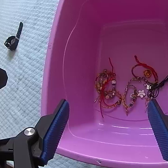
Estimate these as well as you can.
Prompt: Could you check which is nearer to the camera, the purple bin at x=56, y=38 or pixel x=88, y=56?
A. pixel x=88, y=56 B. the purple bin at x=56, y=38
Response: B

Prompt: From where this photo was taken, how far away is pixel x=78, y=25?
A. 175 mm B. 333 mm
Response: B

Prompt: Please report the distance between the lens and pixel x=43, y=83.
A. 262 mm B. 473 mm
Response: A

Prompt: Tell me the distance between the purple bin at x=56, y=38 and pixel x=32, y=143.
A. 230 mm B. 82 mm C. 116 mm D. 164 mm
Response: A

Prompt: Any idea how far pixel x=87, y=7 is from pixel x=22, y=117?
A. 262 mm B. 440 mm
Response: B

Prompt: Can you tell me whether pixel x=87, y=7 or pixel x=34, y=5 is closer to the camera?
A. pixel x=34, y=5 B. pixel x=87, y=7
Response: B

